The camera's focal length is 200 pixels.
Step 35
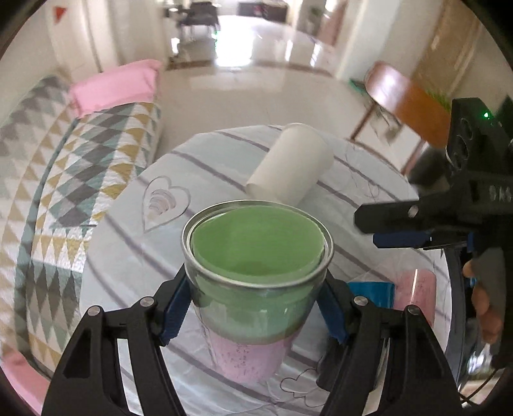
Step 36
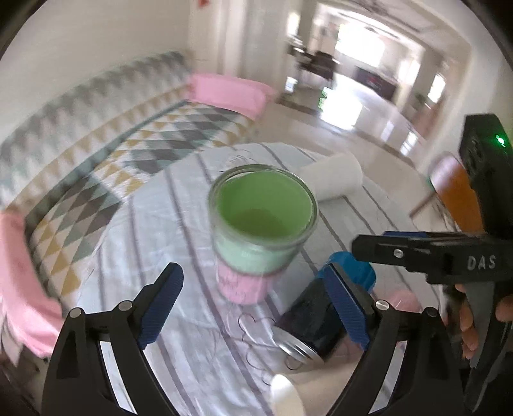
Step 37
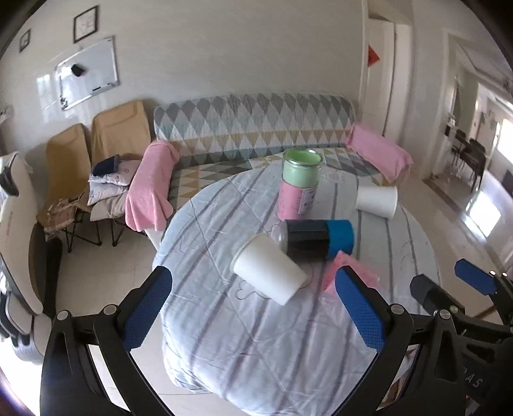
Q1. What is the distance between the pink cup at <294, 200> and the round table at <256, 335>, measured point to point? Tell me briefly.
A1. That's roughly 21.9 centimeters.

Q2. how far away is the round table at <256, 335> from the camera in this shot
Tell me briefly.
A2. It's 21.6 centimeters away.

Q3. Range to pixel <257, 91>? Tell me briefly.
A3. Its depth is about 130.5 centimeters.

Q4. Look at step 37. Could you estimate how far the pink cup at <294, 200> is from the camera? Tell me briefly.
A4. Roughly 32.8 centimeters.

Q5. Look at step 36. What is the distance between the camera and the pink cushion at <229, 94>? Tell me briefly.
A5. The pink cushion at <229, 94> sits about 113.8 centimeters away.

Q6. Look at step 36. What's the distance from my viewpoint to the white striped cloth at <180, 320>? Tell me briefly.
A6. Roughly 17.3 centimeters.

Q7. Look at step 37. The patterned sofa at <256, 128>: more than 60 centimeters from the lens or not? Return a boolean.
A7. True

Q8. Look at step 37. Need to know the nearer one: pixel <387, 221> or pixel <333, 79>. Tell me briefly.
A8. Pixel <387, 221> sits closer.

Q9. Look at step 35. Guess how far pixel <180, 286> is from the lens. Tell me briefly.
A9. Close to 8.5 centimeters.

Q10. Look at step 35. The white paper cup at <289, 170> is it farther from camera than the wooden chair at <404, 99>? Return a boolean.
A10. False

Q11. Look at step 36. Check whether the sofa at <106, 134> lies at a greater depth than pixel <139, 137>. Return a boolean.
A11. False

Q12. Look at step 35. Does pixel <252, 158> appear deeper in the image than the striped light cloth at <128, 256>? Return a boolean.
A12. True

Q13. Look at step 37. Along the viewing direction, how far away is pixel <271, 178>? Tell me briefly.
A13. 48.6 centimeters.

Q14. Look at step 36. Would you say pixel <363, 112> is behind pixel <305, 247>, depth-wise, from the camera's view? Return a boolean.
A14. True

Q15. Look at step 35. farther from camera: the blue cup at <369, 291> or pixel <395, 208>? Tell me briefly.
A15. Looks like the blue cup at <369, 291>.

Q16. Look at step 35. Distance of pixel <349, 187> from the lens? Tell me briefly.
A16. Somewhere near 24.7 centimeters.

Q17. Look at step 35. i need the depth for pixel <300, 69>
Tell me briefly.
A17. 201.4 centimeters.

